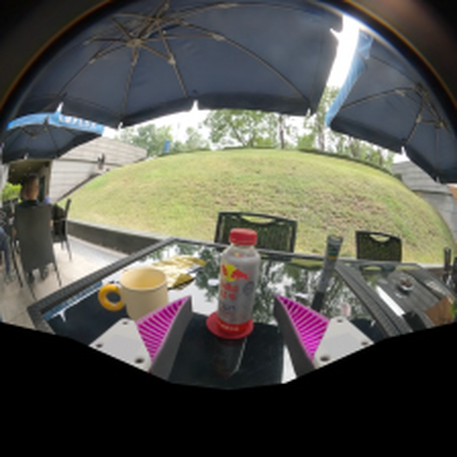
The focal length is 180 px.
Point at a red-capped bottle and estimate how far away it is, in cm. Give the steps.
Position in the image: (239, 264)
Edges: (221, 280), (256, 282)
Span in the image = sqrt((256 - 221)^2 + (282 - 280)^2) = 35 px
Physical span ≈ 5.0 cm
Depth = focal length * physical span / span in the image = 180 * 5.0 / 35 = 25.7 cm
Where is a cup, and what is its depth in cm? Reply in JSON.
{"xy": [141, 290], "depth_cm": 24.3}
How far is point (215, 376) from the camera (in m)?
0.177
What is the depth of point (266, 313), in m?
0.344
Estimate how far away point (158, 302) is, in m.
0.265
